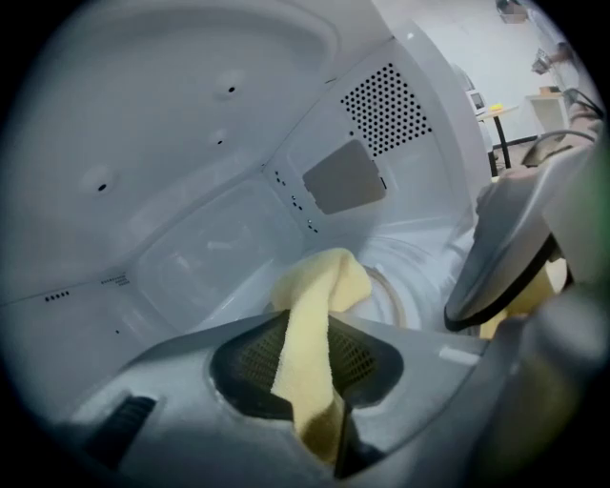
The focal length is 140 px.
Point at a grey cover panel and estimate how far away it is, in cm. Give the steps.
Position in the image: (342, 178)
Opposite edges: (327, 156), (360, 205)
Size in the image = sqrt((360 - 327)**2 + (205 - 156)**2) = 59 px
Actual size ~ 6.9 cm
Distance = focal length * actual size / size in the image = 140 * 6.9 / 59 = 16.4 cm
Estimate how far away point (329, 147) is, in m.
0.142
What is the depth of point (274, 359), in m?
0.088
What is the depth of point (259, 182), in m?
0.246
